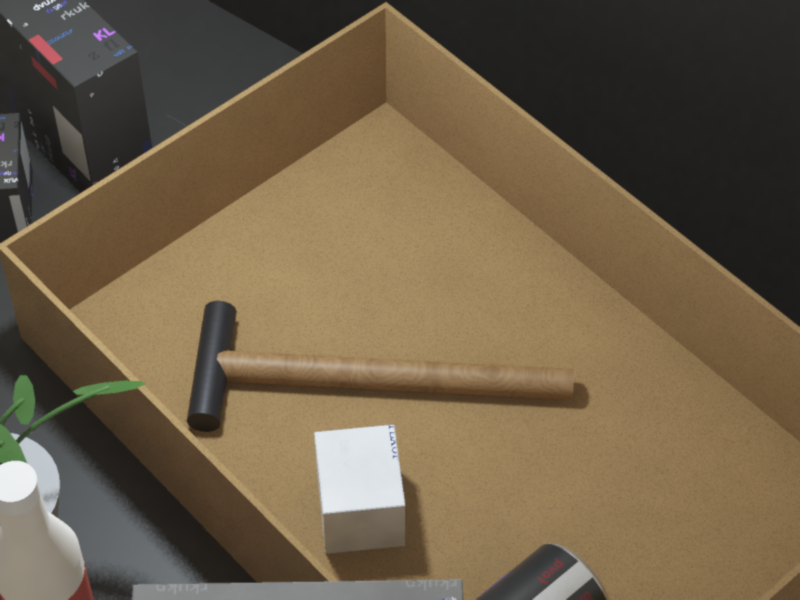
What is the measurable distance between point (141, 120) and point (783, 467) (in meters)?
0.599

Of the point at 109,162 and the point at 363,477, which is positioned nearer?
the point at 363,477

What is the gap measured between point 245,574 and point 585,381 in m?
0.317

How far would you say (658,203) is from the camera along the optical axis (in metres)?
1.830

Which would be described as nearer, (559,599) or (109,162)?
(559,599)

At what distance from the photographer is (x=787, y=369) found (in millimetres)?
1466

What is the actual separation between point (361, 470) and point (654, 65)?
505 mm

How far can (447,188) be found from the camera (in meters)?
1.668

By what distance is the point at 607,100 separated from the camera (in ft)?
5.829

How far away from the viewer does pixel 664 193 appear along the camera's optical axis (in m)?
1.814

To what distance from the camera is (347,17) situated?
1951mm

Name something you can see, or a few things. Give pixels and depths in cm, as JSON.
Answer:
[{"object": "hammer", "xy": [347, 372], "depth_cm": 152.1}]

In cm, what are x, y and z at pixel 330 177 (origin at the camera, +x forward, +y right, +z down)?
(167.5, -6.1, -10.7)

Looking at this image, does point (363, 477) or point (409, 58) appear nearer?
point (363, 477)

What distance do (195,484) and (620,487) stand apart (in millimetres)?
327

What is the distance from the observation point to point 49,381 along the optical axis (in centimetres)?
154.8

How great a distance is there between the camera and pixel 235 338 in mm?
1570

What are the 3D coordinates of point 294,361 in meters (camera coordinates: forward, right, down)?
(1.525, -0.084, 0.049)
